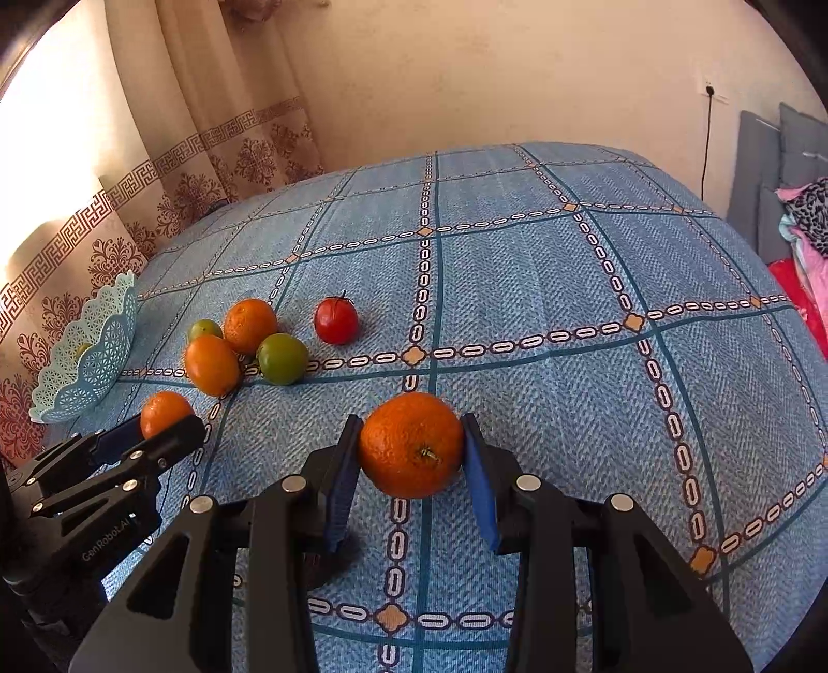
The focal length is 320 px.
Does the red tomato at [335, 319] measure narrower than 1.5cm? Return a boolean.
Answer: false
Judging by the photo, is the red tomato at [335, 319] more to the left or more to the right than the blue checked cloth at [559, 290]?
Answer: left
